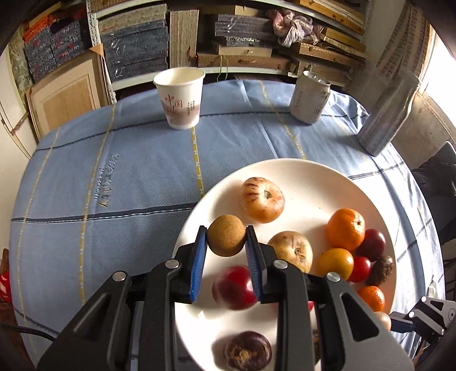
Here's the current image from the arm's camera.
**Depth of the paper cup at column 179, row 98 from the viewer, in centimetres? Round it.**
That's 21 centimetres.

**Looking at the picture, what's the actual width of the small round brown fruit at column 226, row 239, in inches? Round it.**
Roughly 1 inch.

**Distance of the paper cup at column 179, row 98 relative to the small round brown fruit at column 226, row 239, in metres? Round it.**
Roughly 0.19 metres in a straight line.

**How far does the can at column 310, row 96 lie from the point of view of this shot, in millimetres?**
Around 244 millimetres.

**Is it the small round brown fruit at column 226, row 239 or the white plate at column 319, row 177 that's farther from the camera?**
I'd go with the white plate.

